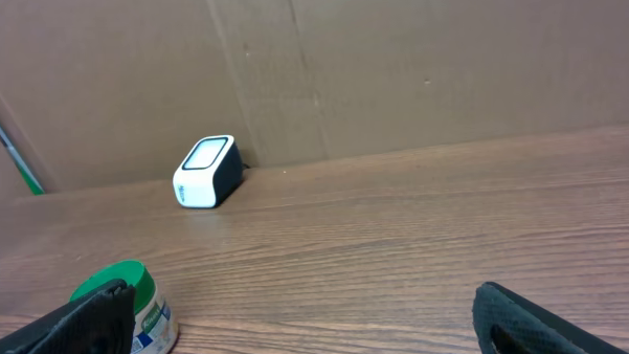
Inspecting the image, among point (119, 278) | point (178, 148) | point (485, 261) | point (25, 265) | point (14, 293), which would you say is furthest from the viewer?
point (178, 148)

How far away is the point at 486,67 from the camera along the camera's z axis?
521mm

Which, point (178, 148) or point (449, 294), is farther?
point (178, 148)

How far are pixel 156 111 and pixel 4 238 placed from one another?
1.302 ft

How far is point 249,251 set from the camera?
444 millimetres

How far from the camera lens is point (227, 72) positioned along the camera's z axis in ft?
2.051

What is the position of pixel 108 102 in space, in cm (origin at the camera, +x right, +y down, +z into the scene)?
(-45.3, -16.5, 73.6)

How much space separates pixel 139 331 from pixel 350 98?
0.458 metres

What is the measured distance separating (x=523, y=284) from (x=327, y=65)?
42.9 centimetres

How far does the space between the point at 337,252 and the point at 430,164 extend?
238 mm

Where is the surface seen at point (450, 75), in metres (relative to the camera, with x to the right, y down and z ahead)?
(0.217, -0.161, 0.539)

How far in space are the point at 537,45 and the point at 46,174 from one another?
1.169 meters

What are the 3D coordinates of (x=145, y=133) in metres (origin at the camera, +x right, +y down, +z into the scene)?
(-0.375, -0.097, 0.749)

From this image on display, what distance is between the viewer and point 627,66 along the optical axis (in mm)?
481

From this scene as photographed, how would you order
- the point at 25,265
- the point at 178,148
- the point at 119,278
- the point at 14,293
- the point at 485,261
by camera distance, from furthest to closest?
1. the point at 178,148
2. the point at 25,265
3. the point at 14,293
4. the point at 485,261
5. the point at 119,278

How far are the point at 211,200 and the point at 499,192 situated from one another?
1.417 feet

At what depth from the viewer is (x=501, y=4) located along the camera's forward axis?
1.565ft

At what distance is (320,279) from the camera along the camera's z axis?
1.212ft

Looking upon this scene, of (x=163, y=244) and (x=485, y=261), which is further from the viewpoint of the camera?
(x=163, y=244)

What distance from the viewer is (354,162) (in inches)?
24.13

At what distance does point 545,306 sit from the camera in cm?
28.0

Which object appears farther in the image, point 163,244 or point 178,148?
point 178,148

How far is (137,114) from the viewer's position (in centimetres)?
73.1
